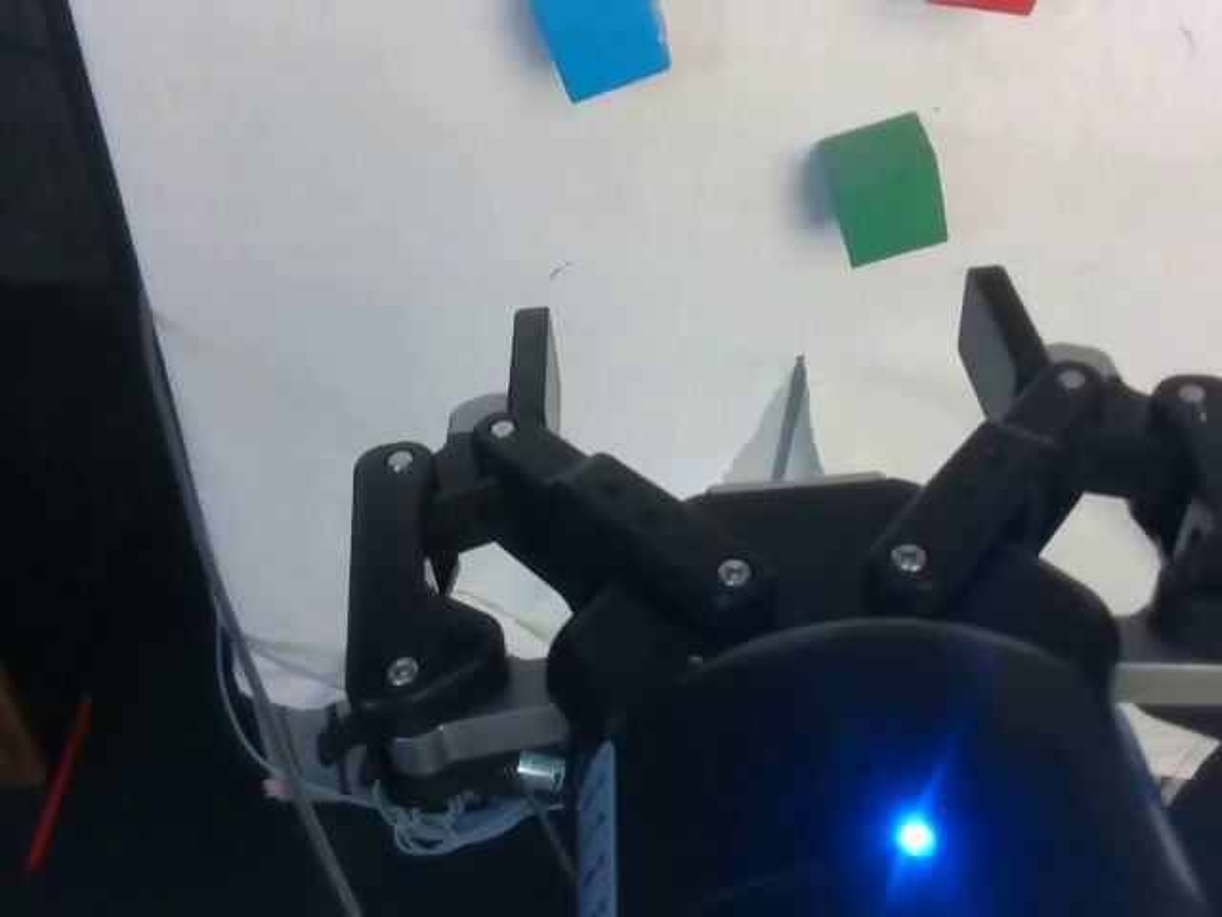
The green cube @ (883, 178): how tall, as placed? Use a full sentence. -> As it sits, the green cube @ (883, 178) is 2.0 in tall.
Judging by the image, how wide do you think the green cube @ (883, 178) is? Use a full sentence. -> To fit around the green cube @ (883, 178), the fingers should spread 2.0 in.
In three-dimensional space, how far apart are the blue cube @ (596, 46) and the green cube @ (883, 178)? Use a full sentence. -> The estimated distance from the green cube @ (883, 178) to the blue cube @ (596, 46) is 6.1 in.
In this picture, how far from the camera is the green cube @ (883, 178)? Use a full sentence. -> The green cube @ (883, 178) is at a depth of 22.4 in.
